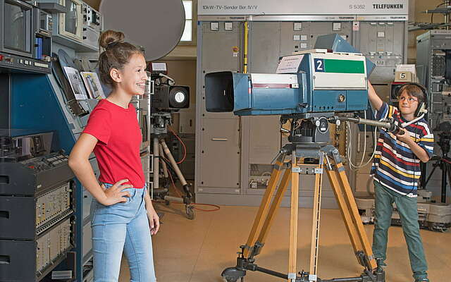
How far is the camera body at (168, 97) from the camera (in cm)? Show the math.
Endpoints: (152, 97), (189, 97)
Actual size ≈ 37.9 cm
Apparent size = 189 - 152 = 37 px
Focal length ≈ 520 px
Depth = focal length × actual size / apparent size = 520 × 37.9 / 37 = 532.6 cm
